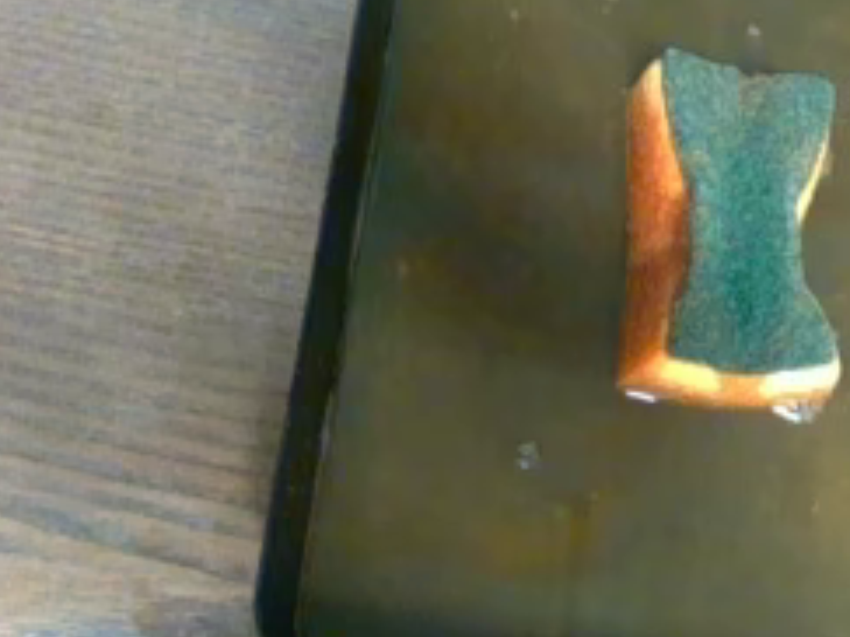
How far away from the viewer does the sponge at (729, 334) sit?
282 mm.
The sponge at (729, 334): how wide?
46 mm.
